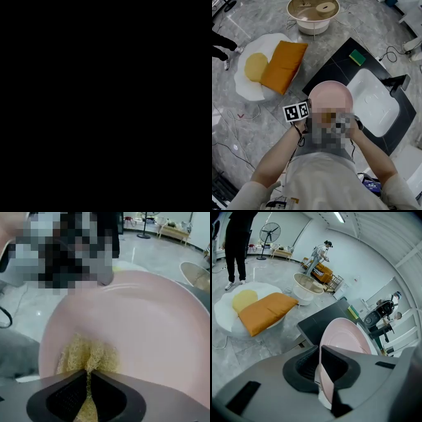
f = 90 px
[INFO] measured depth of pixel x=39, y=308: 3.9ft
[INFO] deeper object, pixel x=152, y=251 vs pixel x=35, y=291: pixel x=152, y=251
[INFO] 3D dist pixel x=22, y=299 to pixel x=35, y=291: 0.9ft
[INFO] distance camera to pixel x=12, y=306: 4.2ft
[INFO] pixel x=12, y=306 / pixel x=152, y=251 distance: 9.8ft
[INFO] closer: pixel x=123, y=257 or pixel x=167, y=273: pixel x=167, y=273
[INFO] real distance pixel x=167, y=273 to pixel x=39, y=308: 6.7ft
